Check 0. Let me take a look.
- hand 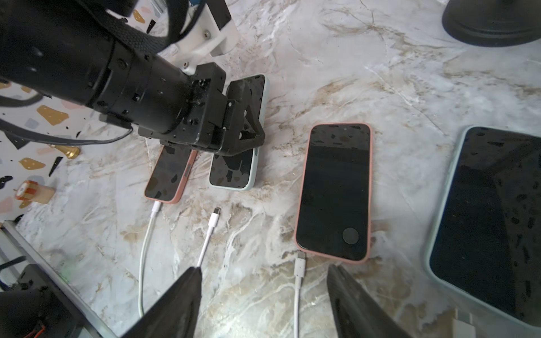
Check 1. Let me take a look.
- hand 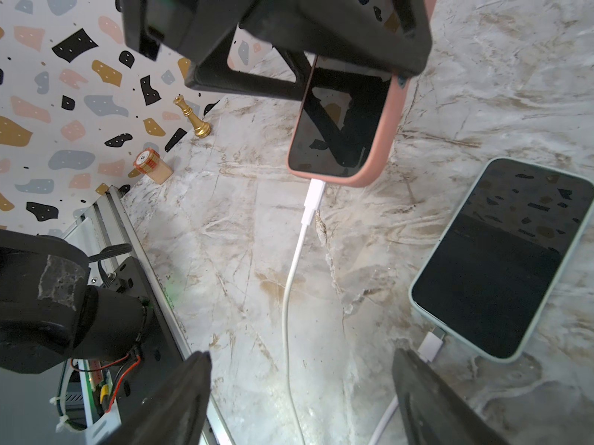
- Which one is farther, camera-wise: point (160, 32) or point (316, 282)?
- Point (316, 282).
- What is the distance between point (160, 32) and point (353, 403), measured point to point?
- 8.9 in.
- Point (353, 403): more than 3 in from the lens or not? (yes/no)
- Yes.
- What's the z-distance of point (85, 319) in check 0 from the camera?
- 10.3 in.
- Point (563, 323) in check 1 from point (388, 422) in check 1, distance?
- 5.1 in.
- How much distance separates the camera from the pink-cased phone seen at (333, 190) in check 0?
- 8.4 in.
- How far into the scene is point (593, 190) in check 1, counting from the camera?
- 6.8 in.
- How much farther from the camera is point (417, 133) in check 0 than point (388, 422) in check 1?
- 1.9 in.
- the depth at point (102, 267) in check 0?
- 11.3 in.
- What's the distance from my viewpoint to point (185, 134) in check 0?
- 6.1 in.
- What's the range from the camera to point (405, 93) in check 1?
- 4.2 in.
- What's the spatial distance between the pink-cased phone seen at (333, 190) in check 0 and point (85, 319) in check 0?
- 14.8 in.
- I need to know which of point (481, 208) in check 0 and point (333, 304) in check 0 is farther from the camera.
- Point (481, 208) in check 0.
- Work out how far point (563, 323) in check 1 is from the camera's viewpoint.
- 6.2 in.
